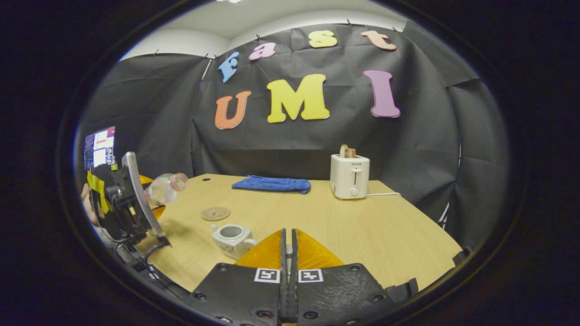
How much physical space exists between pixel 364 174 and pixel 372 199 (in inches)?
4.53

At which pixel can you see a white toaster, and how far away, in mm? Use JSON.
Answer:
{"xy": [349, 175], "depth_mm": 463}

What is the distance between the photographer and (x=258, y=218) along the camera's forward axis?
36.9 cm

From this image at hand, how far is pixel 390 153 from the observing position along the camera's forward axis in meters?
0.578

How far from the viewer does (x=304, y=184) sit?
591mm

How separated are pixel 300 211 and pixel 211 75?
1.503m

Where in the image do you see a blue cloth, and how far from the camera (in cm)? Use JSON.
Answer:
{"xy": [272, 184], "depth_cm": 63.2}

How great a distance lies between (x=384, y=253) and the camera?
0.587 feet

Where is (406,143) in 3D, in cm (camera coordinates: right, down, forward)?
(54.7, -12.7, 51.8)

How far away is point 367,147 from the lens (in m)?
0.624

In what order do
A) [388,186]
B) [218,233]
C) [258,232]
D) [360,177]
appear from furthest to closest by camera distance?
[388,186], [360,177], [258,232], [218,233]

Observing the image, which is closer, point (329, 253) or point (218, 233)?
point (329, 253)

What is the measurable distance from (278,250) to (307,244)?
1.03 inches

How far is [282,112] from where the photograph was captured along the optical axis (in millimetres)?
763

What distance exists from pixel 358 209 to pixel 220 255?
1.292ft

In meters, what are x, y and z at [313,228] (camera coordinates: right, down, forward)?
(0.052, 0.170, 0.317)

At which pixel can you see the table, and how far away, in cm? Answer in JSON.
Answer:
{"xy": [375, 231], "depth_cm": 26.3}

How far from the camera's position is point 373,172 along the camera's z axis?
0.652m

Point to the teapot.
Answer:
(231, 237)

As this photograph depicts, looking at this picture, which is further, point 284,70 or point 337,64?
point 284,70

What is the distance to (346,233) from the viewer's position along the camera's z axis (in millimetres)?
276
